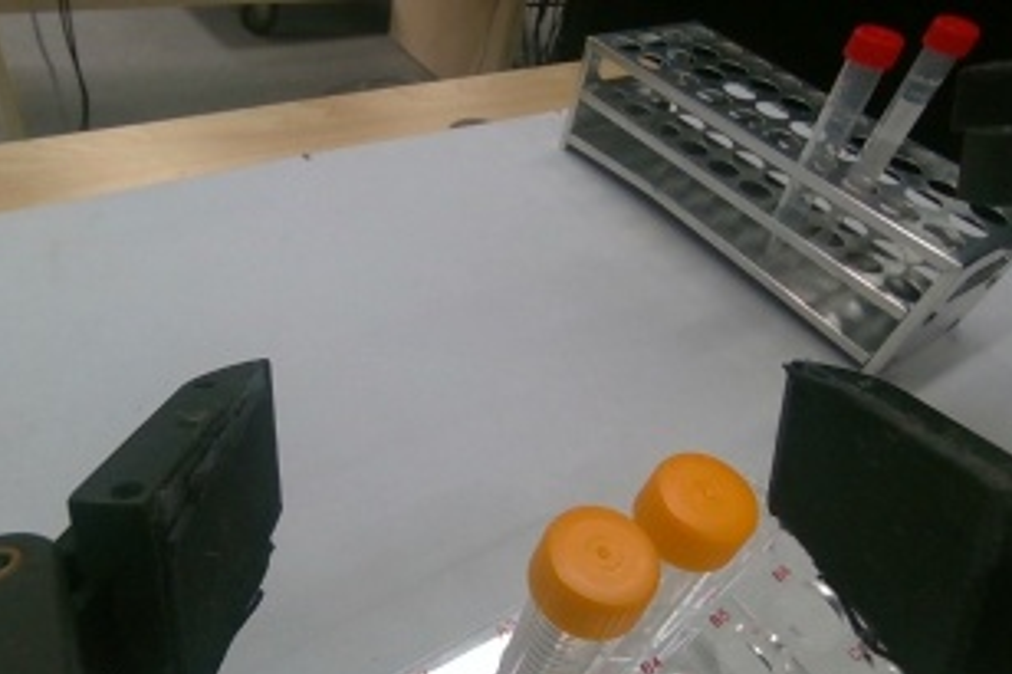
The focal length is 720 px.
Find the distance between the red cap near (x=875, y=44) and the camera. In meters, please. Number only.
0.306
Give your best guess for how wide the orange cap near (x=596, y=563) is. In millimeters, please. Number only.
20
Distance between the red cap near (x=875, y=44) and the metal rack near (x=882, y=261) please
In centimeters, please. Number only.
9.7
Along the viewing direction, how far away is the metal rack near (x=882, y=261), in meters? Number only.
0.340
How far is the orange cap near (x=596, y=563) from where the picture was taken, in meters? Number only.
0.120
